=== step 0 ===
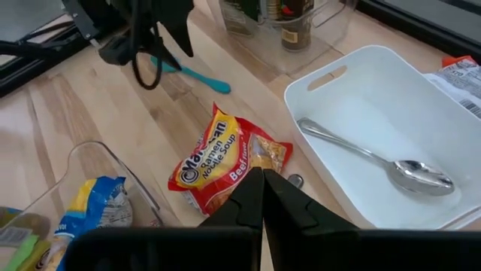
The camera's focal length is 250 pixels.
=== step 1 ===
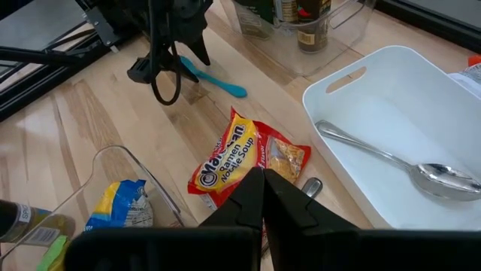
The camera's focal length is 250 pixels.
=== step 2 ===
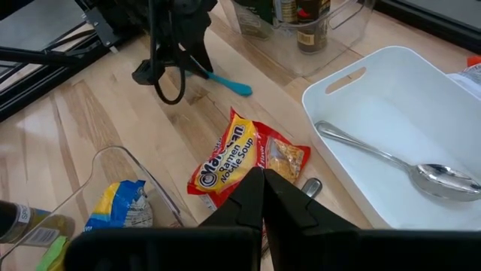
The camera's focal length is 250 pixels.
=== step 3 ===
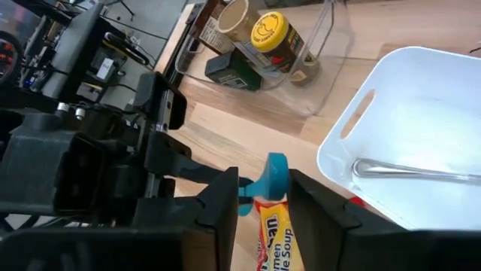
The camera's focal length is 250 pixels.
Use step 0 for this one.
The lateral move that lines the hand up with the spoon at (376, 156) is 15.7cm to the right.
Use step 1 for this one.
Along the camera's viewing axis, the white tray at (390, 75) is 30.5cm out.
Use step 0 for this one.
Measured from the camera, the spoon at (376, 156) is 30.2cm away.
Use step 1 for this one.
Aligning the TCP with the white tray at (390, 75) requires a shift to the right.
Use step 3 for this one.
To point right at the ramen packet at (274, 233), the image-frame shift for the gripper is down.
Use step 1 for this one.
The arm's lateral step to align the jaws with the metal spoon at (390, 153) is 17.4cm to the right.
